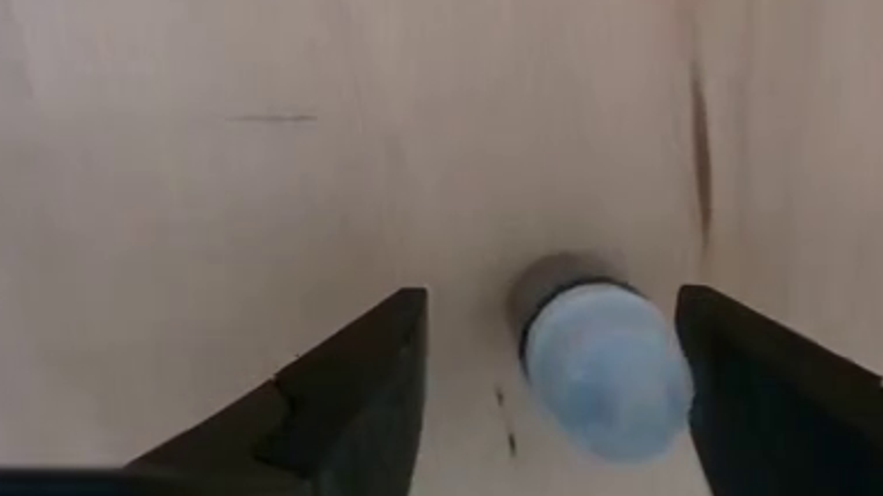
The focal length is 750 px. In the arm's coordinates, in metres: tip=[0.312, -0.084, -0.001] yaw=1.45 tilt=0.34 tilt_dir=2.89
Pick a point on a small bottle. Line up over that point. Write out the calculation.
Small bottle: at (603, 367)
Going straight down, the gripper lands at: (560, 319)
Error right in the picture ≈ 0.001 m
Error up in the picture ≈ 0.000 m
Picture right, in the arm's axes = (cos(yaw), sin(yaw)) = (cos(1.45), sin(1.45)) = (0.121, 0.993)
Picture up, in the arm's axes = (-sin(yaw), cos(yaw)) = (-0.993, 0.121)
Move = error right × picture right + error up × picture up = 0.001 × (0.121, 0.993) + 0.000 × (-0.993, 0.121) = (0.000, 0.001) m
New position = tip + move = (0.312, -0.084) + (0.000, 0.001) = (0.312, -0.083) m
Distance to move = √(0.000² + 0.001²) = 0.001 m
Already lined up (within 0.02 m)? 0.001 < 0.02, so yes
